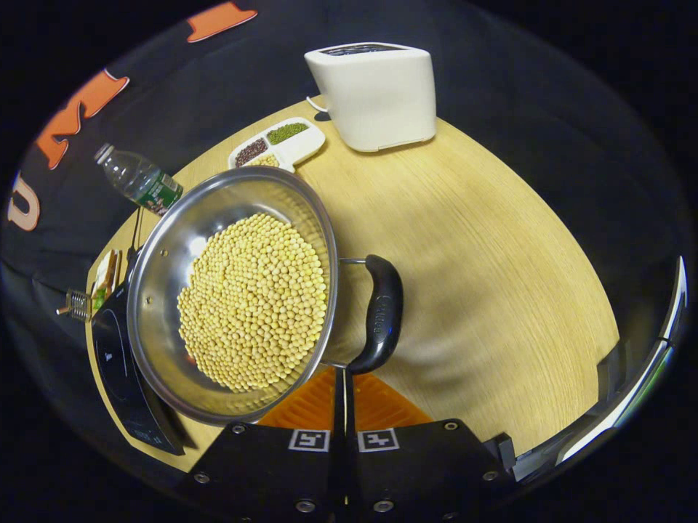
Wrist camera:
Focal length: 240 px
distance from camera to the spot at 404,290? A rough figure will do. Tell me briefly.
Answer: Maybe 19 centimeters.
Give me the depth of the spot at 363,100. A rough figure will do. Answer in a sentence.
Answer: It's 18 centimeters away.
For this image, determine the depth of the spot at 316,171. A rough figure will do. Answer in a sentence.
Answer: It's roughly 27 centimeters from the lens.
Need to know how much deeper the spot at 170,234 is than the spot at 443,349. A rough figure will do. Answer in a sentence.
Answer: It's 7 centimeters farther away.
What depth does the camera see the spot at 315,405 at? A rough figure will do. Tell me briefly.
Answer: Around 9 centimeters.
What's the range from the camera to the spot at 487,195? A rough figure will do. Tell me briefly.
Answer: 20 centimeters or so.
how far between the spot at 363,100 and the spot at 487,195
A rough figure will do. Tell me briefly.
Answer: Around 16 centimeters, point to point.
